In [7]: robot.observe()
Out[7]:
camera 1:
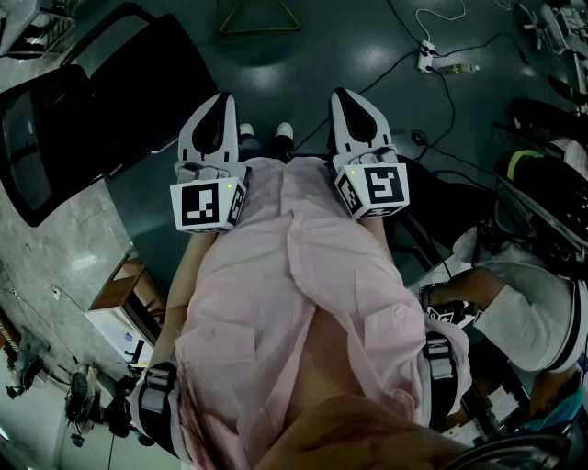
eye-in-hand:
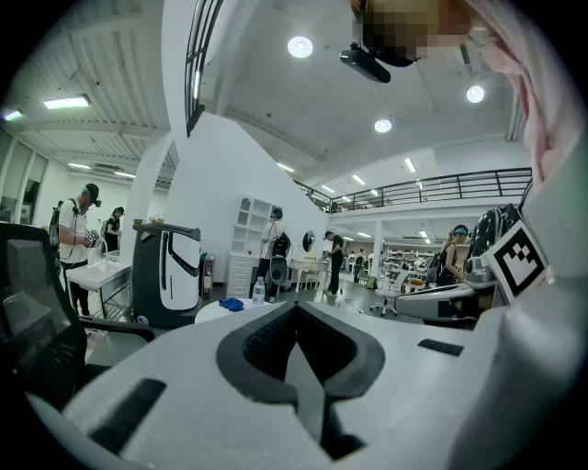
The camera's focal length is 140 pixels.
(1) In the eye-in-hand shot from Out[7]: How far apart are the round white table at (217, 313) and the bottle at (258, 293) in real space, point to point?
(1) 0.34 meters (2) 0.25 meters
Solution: 2
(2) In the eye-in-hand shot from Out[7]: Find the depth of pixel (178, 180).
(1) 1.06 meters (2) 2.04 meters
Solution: 2
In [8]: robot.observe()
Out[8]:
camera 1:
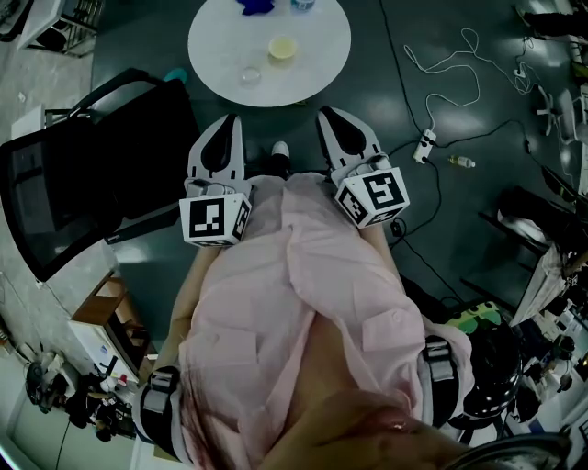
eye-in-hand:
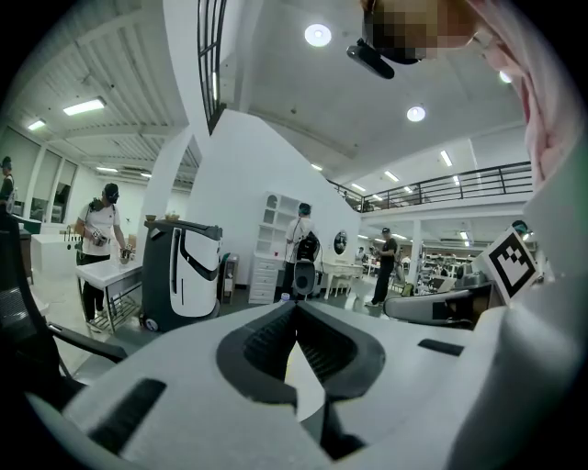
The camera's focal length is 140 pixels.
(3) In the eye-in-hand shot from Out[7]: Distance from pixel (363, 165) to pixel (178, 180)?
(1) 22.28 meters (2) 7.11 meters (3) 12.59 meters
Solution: 2
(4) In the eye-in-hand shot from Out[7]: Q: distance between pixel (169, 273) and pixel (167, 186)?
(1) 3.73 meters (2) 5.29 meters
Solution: 1
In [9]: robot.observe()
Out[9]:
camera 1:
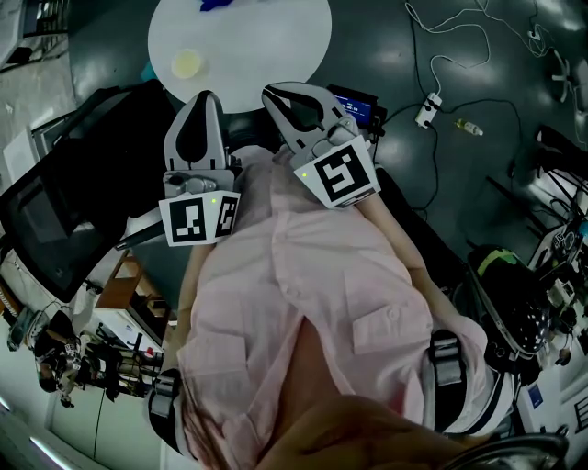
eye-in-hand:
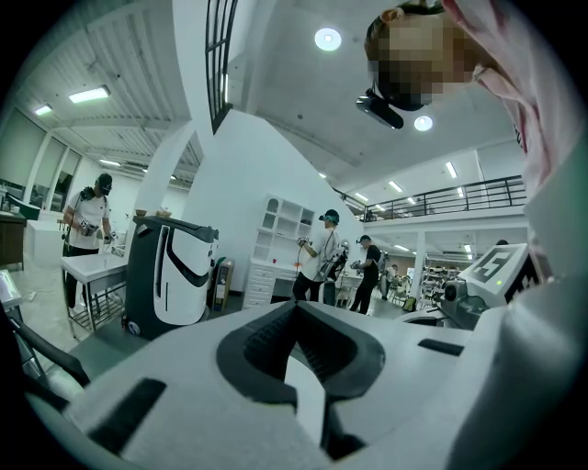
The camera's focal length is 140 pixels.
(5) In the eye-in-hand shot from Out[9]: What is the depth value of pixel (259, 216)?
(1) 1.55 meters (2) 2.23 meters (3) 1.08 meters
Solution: 2
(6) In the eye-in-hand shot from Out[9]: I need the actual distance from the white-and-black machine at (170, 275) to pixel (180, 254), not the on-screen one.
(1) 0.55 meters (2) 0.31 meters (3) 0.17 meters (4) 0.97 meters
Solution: 3
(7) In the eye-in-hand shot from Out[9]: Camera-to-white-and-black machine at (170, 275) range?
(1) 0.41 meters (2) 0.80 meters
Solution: 2
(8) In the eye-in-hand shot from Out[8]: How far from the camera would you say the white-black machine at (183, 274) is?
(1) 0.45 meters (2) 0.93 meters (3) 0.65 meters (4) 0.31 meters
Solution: 2
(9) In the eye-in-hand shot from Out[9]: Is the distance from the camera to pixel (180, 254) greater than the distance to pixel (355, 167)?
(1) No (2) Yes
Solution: 1
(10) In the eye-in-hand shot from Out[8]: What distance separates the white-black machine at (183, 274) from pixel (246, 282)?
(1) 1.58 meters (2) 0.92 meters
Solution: 1
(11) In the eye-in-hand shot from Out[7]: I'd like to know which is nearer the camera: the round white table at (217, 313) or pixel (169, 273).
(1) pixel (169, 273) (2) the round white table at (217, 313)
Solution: 2
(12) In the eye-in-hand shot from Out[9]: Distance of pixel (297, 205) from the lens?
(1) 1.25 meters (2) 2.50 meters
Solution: 2
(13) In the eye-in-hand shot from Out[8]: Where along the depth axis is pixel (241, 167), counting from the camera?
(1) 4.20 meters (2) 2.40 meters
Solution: 2
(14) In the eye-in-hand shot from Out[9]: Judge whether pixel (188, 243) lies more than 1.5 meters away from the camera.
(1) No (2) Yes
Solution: 1
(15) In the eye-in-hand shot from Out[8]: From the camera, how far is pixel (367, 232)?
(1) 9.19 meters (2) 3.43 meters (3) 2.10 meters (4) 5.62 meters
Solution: 4
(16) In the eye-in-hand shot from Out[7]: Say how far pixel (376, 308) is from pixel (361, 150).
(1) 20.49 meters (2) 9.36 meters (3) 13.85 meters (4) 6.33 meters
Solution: 4
